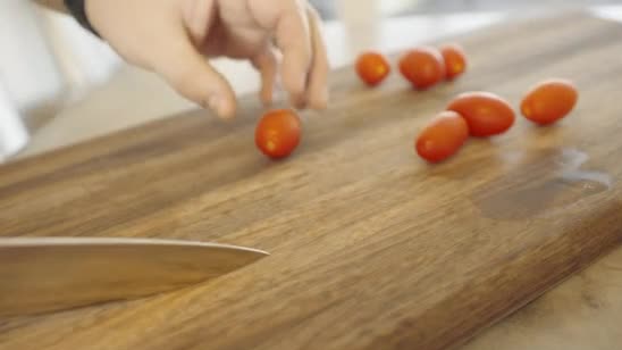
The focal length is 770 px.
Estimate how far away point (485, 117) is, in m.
0.408
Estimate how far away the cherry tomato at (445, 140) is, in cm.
39.2
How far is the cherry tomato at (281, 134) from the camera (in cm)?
40.8
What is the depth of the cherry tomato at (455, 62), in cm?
49.2
